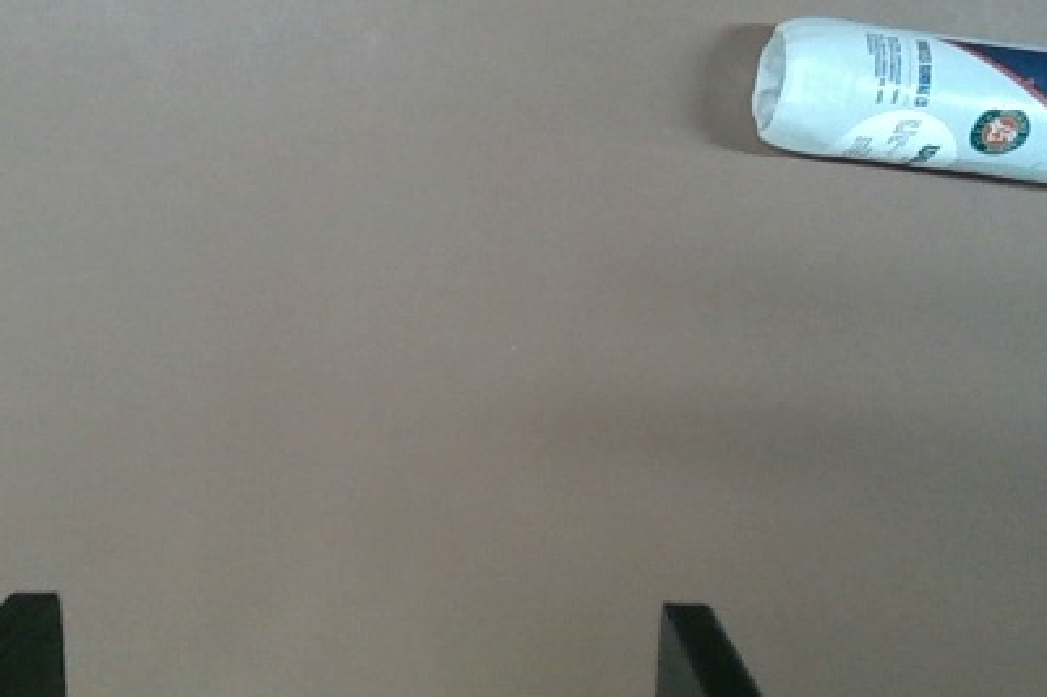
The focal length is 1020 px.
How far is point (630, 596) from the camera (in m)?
0.680
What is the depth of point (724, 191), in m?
0.626
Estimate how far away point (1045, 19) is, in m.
0.597
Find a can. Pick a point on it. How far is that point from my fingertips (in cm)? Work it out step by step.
Where the fingertips would meet: pixel (362, 660), depth ≈ 16.4 cm
Can: pixel (844, 90), depth ≈ 54.1 cm
Ahead = object depth − fingertip depth = 54.1 − 16.4 = 37.7 cm
Right of the fingertips ≈ 23.5 cm
Down from the fingertips ≈ -16.3 cm
Distance = √(ahead² + right² + down²) = √(37.7² + 23.5² + (-16.3)²) = 47.3 cm
